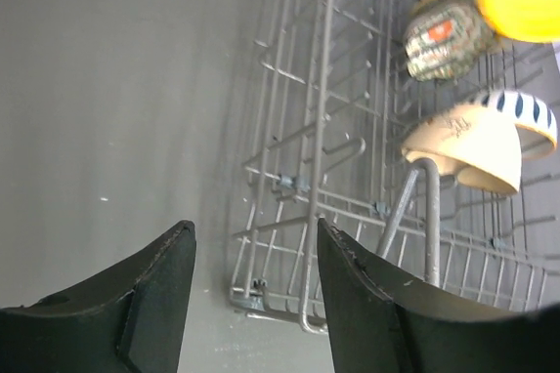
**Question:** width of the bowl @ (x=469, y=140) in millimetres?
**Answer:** 96

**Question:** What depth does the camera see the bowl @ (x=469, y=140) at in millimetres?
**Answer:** 332

